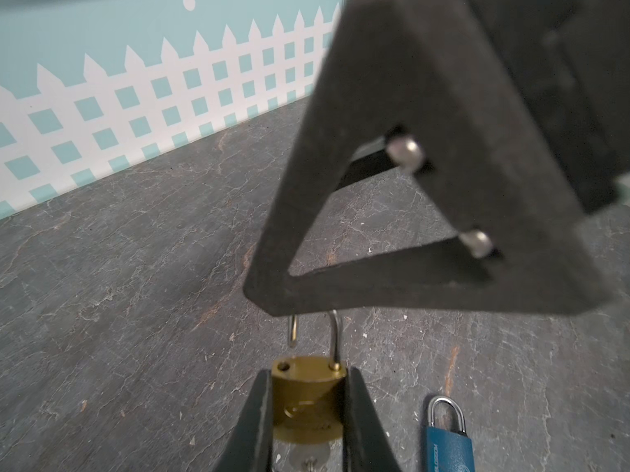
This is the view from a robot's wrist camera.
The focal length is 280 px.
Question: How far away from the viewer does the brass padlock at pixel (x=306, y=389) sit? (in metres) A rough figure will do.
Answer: 0.09 metres or so.

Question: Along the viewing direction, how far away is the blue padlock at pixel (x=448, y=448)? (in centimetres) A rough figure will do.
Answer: Close to 23 centimetres.

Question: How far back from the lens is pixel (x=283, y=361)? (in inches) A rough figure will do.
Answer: I'd estimate 4 inches.

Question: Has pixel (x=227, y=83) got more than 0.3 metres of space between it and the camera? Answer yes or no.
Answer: Yes

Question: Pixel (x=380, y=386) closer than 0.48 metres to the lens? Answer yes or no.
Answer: Yes

